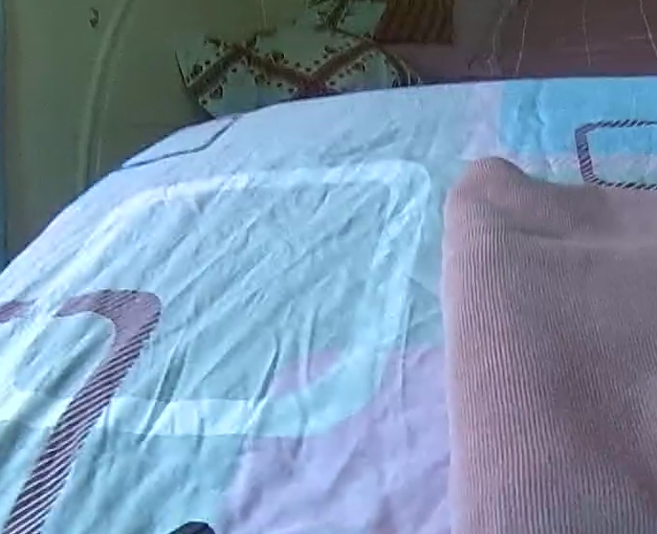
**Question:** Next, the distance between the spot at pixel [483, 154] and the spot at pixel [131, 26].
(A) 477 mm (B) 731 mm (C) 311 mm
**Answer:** (B) 731 mm

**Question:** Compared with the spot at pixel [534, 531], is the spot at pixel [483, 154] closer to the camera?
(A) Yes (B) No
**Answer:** (B) No

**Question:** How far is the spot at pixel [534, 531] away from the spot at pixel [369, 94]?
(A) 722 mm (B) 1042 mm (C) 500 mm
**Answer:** (C) 500 mm

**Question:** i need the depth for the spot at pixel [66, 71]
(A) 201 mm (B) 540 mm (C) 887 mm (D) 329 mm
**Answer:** (C) 887 mm

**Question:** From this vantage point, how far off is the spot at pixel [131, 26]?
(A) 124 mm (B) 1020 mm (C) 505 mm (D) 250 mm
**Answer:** (B) 1020 mm

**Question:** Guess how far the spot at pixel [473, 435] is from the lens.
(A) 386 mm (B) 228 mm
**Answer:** (B) 228 mm

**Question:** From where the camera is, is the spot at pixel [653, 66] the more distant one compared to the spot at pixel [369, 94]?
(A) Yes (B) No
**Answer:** (A) Yes

